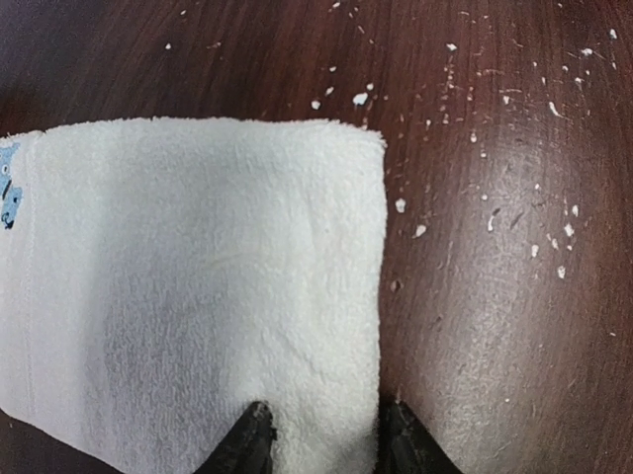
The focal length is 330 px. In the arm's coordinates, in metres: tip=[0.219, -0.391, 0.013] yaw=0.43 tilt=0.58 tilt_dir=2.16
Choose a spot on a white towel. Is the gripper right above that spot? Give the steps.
White towel: at (190, 262)
Going straight down, the gripper lands at: (328, 419)
Gap right in the image ≈ -0.045 m
Gap up in the image ≈ 0.049 m
Image right, in the arm's axes = (cos(yaw), sin(yaw)) = (cos(0.43), sin(0.43)) = (0.909, 0.417)
Image up, in the arm's axes = (-sin(yaw), cos(yaw)) = (-0.417, 0.909)
Move = gap right × image right + gap up × image up = -0.045 × (0.909, 0.417) + 0.049 × (-0.417, 0.909) = (-0.061, 0.026) m
New position = tip + move = (0.219, -0.391) + (-0.061, 0.026) = (0.158, -0.365) m
Distance to move = √((-0.061)² + 0.026²) = 0.066 m
Lined up (within 0.02 m)? 0.066 ≥ 0.02, so no
